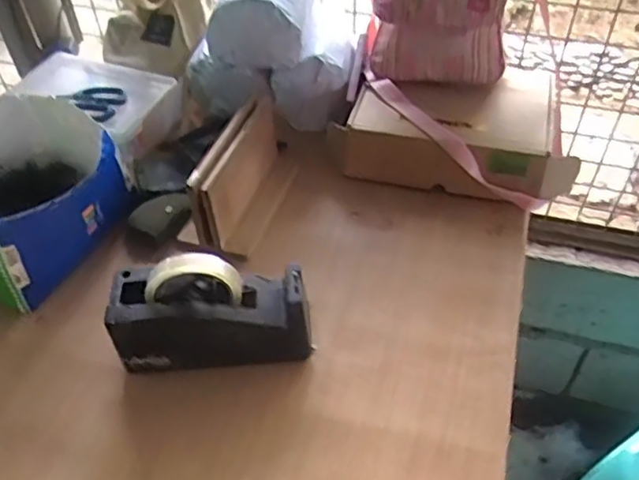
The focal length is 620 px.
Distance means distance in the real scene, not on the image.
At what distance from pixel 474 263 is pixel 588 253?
0.620 m

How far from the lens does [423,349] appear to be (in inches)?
27.79

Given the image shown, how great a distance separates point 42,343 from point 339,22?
27.88 inches

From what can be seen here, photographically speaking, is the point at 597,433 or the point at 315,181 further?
the point at 597,433

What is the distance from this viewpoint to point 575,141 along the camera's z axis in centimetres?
116.8

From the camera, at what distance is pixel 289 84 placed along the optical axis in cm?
94.7

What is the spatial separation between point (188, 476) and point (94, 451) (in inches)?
3.99

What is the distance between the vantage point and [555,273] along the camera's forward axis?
4.336ft

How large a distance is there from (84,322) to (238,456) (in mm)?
262

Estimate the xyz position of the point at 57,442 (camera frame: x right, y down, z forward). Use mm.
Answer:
(-265, 205, 633)

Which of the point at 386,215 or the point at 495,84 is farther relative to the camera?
the point at 495,84

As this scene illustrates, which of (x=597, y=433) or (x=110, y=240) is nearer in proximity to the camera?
(x=110, y=240)

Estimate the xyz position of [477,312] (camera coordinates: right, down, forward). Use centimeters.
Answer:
(18.8, 8.6, 74.2)

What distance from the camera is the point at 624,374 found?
148.2 centimetres

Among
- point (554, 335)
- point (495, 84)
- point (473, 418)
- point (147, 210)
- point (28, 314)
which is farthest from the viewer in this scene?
point (554, 335)

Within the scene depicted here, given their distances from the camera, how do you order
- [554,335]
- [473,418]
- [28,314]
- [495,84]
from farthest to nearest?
[554,335]
[495,84]
[28,314]
[473,418]

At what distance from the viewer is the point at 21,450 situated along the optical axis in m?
0.630

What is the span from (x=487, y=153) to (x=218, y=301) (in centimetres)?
43.8

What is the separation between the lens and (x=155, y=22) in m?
1.096

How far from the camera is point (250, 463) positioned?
2.004 ft

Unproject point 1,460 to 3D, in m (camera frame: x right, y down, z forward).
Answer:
(-0.317, 0.220, 0.623)

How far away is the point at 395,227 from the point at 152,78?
46.5 cm

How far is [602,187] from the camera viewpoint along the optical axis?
1.242 metres
